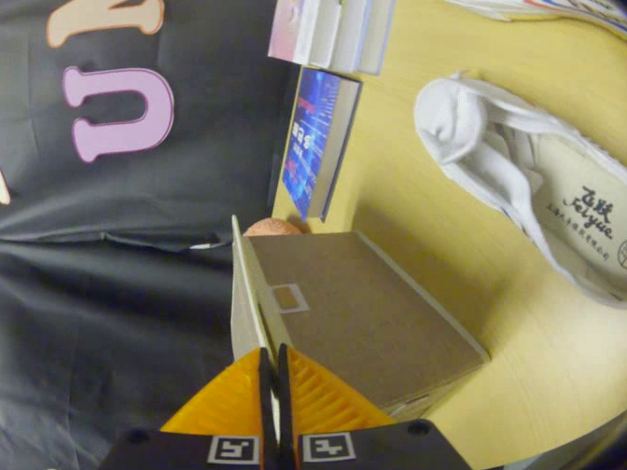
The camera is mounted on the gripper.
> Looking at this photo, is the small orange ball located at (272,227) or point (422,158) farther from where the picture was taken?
The small orange ball located at (272,227).
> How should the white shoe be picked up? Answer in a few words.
Pinch it by its rim.
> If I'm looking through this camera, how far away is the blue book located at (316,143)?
18 inches.
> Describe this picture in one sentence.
A gripper with orange fingers is at the edge of a brown cardboard box on a yellow tabletop, with a white shoe, a blue book and other books nearby and a black covering with colorful letters beside the table.
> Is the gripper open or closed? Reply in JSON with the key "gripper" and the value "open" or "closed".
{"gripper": "closed"}
